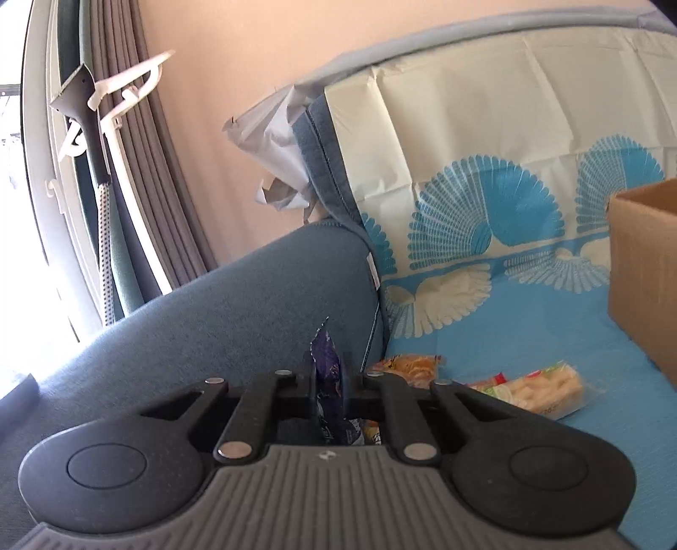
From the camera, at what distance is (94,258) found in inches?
26.40

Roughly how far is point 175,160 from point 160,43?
0.444 metres

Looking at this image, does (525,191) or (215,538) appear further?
(525,191)

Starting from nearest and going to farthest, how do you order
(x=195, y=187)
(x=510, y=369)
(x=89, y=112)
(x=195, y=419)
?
1. (x=195, y=419)
2. (x=510, y=369)
3. (x=89, y=112)
4. (x=195, y=187)

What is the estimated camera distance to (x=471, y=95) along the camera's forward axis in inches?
16.63

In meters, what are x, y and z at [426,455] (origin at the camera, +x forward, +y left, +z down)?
(0.058, -0.021, 0.037)

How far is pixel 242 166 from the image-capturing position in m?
0.755

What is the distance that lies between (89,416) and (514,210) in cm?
54.5

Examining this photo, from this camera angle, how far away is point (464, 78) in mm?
421

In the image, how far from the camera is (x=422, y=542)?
36 millimetres

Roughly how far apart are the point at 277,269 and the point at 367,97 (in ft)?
1.272

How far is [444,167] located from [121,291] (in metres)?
0.660

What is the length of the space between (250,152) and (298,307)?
488 millimetres

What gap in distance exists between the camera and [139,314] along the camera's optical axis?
192mm

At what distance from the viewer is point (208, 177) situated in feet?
2.606

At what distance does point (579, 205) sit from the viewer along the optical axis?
1.258 feet

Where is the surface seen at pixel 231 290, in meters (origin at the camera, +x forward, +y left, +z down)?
(0.228, 0.074, 0.005)

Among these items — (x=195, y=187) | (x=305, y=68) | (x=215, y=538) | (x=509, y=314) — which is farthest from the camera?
(x=195, y=187)

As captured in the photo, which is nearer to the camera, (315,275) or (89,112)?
(315,275)

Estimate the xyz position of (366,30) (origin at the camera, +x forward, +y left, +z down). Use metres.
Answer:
(0.559, -0.086, -0.597)

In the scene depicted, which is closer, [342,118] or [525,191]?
[525,191]

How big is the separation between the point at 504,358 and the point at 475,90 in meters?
0.434

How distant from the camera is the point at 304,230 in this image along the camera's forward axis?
490 millimetres
